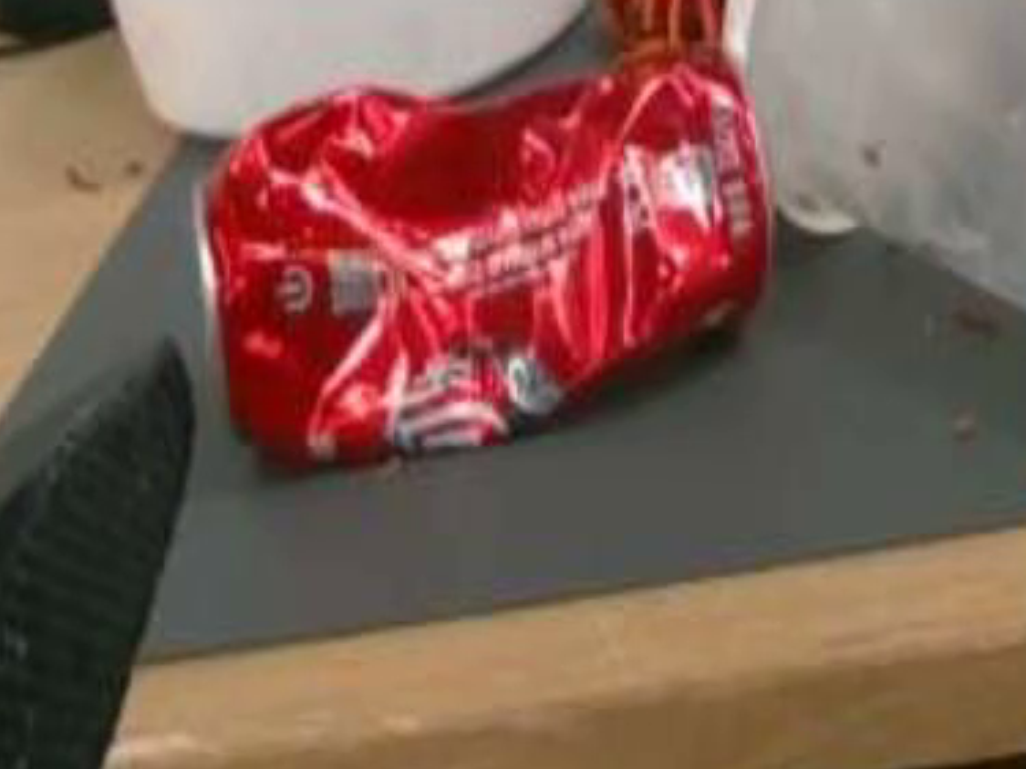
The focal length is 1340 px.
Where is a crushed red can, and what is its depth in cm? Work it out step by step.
Position in the image: (428, 269)
Edge pixels: (206, 297), (770, 217)
Apparent span = √((770 - 206)² + (297 - 217)²) = 570 px
True span ≈ 13.1 cm
Distance from the camera = focal length × true span / apparent span = 1340 × 13.1 / 570 = 30.8 cm
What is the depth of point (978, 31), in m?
0.289
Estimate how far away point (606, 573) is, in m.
0.268
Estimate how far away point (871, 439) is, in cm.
28.8
